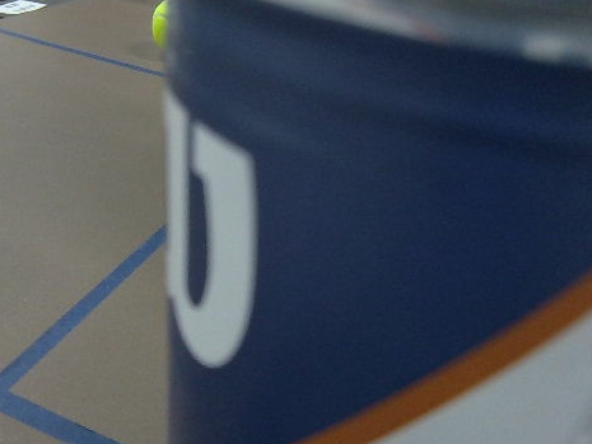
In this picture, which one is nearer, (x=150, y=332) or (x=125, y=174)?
(x=150, y=332)

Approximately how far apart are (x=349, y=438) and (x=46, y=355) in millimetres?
197

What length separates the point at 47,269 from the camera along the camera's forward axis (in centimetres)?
32.8

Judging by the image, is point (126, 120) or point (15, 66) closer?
point (126, 120)

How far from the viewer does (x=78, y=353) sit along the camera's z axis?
28.1 centimetres

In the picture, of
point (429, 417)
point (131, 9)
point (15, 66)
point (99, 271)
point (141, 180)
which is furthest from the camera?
point (131, 9)

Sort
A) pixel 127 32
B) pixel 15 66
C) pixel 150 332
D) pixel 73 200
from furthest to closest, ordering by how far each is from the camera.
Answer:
pixel 127 32, pixel 15 66, pixel 73 200, pixel 150 332

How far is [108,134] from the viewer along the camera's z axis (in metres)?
0.478

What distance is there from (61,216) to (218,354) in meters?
0.262

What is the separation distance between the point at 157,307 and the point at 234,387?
7.19 inches

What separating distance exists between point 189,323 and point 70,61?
52.6 cm

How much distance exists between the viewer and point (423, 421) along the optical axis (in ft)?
0.416

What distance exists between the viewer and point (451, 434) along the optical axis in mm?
129

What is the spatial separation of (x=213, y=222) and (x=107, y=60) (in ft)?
1.756

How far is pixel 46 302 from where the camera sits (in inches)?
12.07

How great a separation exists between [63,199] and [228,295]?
0.931 feet

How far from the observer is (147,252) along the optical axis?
354mm

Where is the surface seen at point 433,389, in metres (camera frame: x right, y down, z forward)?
(0.029, 0.035, 0.126)

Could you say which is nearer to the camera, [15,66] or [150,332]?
[150,332]

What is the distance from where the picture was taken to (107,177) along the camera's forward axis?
1.378 ft

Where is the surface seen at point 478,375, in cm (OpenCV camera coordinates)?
(3.9, 3.3, 12.8)

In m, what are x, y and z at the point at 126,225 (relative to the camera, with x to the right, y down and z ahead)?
(-0.108, 0.002, 0.374)

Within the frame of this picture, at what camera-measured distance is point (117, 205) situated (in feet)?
1.286
